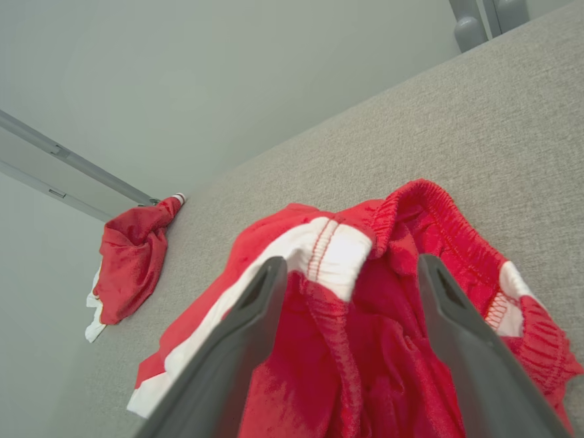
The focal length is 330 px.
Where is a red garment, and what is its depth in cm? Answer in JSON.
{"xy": [134, 245], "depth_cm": 41.0}
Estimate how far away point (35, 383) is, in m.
0.688
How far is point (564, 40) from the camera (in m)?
0.224
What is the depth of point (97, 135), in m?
0.815
